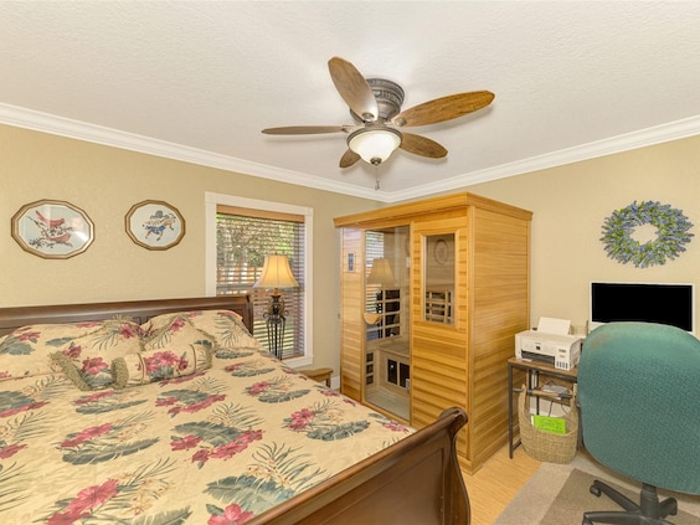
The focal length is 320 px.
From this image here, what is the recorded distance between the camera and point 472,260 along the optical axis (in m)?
2.36

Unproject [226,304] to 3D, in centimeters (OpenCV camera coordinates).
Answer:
(-114, 39, 300)

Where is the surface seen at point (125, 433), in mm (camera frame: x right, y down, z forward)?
(-919, 705, 1352)

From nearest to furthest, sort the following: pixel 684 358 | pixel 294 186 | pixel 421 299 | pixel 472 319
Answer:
pixel 684 358 → pixel 472 319 → pixel 421 299 → pixel 294 186

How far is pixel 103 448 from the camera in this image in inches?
48.6

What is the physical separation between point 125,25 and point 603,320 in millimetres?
3493

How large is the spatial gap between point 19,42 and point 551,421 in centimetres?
398

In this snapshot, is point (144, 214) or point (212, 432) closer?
point (212, 432)

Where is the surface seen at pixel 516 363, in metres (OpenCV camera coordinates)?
(1.35, 0.81, 2.49)

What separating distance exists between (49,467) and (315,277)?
2686 mm

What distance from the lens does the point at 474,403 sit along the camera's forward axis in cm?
242

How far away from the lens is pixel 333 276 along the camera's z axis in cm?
382

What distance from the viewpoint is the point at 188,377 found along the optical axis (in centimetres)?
206

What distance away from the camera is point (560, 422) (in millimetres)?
2390

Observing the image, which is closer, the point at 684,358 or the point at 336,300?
the point at 684,358

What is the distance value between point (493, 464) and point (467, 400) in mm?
571

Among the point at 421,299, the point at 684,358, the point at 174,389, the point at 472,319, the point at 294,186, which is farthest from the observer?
the point at 294,186

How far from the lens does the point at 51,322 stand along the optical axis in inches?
90.8

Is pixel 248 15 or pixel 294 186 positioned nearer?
pixel 248 15

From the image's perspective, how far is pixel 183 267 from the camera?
293 cm

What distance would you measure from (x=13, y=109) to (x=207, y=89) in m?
1.43

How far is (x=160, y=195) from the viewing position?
2816 mm

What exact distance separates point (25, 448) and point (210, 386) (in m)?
0.75
